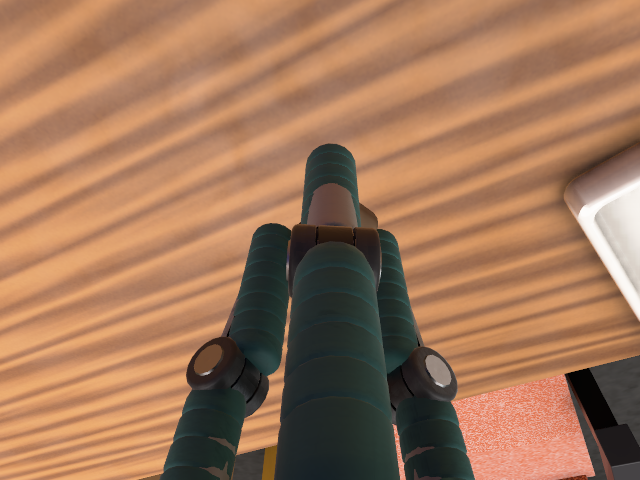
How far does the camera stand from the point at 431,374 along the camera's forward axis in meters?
0.103

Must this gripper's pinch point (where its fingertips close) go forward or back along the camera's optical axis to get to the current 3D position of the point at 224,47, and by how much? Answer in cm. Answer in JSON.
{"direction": "forward", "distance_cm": 7.5}

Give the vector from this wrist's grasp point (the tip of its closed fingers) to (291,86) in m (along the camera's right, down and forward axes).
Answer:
(-0.015, -0.074, 0.086)

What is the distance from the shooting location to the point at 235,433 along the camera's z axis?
0.320ft

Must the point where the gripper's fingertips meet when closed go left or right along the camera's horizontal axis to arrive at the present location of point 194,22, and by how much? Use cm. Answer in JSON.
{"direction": "left", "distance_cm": 5.7}

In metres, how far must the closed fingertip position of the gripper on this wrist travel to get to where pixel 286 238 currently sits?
0.014

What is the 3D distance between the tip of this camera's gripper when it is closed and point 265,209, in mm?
137

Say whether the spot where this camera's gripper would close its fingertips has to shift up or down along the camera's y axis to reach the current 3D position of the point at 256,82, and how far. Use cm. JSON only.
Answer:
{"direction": "up", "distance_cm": 7.5}

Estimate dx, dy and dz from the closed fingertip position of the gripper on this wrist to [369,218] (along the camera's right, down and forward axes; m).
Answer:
(0.013, -0.007, 0.002)

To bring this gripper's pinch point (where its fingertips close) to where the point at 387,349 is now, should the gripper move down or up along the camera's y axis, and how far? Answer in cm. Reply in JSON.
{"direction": "down", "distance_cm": 2.5}

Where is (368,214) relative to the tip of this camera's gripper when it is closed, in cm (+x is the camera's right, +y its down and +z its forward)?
(1.2, -0.8, 0.2)

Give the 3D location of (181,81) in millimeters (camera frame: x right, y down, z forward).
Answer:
(-66, -75, 216)

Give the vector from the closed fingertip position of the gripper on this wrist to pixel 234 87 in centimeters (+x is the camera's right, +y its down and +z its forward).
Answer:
(-4.3, -7.3, 8.7)

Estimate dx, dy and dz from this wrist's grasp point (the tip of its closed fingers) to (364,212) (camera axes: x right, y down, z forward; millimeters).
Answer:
(11, -9, 2)

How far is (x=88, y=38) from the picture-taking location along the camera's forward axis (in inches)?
8.05

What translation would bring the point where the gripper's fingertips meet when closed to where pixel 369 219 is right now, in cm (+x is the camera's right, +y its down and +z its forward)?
(1.3, -0.7, 0.2)

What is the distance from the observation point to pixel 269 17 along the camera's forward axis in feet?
0.650
